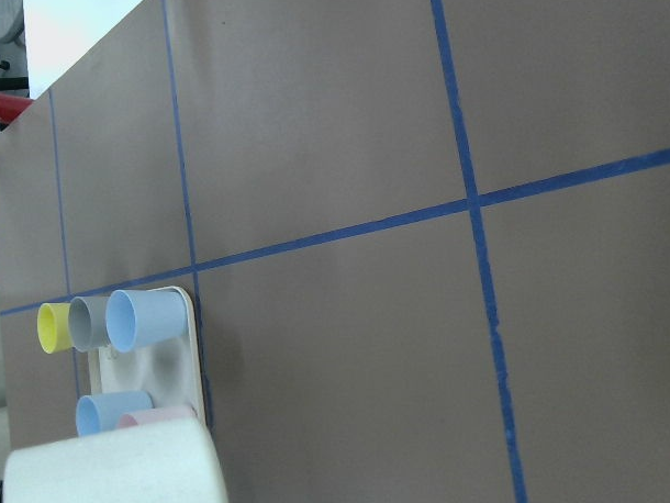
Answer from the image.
1. Who is nearer to the camera, the spot at (589, 491) or the spot at (6, 181)?
the spot at (589, 491)
2. I'd like the distance from the camera to the spot at (644, 433). (in inches)
approx. 13.2in
3. Give me the depth of the spot at (331, 227). (in inches)
approx. 20.2in
4. Range to the spot at (299, 377)? (in inches)
approx. 21.5in
5. Please tell me the depth of the spot at (636, 4) as seen from the camera. (in inches)
approx. 13.0in
6. Report the depth value at the spot at (447, 298). (in inches)
approx. 16.9in
